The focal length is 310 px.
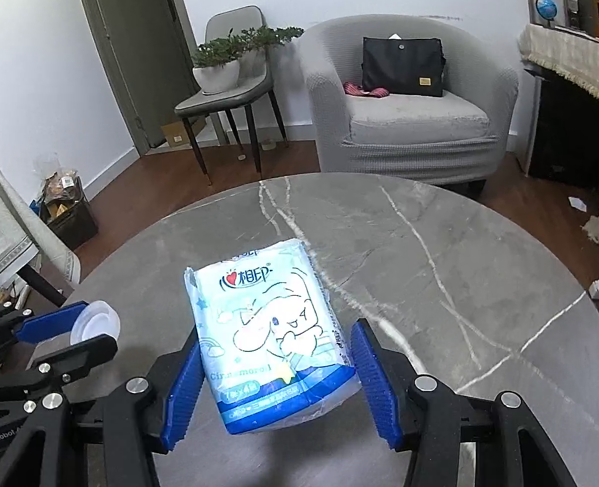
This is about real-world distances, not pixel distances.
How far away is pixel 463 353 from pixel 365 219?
0.469 ft

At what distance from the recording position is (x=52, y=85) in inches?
51.05

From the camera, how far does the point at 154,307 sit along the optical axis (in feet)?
0.739

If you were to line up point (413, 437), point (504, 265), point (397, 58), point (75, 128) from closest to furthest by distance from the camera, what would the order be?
point (413, 437) < point (504, 265) < point (397, 58) < point (75, 128)

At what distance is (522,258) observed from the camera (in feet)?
0.638

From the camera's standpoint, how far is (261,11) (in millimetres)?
1204

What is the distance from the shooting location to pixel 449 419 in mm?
63

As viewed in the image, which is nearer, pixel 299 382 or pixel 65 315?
pixel 299 382

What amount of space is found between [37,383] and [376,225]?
0.261m

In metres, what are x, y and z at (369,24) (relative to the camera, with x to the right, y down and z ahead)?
(0.300, -0.892, 0.988)

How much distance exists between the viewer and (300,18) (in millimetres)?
1191

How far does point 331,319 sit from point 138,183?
78.16 inches

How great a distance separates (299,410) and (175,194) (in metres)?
1.586

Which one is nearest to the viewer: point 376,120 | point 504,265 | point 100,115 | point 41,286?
point 504,265

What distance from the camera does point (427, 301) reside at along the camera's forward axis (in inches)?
7.44

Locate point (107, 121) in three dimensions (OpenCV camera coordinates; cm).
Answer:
(-141.6, -92.4, 181.3)

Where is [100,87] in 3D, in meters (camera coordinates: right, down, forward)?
(-1.437, -1.159, 1.669)

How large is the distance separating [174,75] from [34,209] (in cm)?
159.9

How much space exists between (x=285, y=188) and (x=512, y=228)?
0.757 feet

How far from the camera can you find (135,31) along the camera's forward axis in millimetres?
1697

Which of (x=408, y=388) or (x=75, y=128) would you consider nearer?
(x=408, y=388)

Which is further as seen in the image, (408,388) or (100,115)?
(100,115)

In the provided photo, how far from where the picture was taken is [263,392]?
0.313 ft
